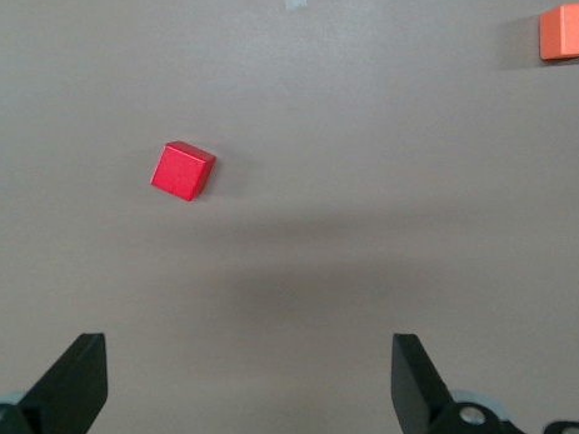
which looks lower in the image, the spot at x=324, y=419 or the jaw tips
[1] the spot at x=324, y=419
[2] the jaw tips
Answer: 1
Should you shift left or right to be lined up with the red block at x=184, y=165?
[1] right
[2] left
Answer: 2
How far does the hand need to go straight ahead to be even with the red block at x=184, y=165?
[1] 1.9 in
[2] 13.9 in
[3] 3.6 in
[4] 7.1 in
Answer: 2
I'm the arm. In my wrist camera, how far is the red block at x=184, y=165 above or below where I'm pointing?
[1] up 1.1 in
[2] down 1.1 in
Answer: 1
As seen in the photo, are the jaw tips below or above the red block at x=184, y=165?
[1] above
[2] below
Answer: 2
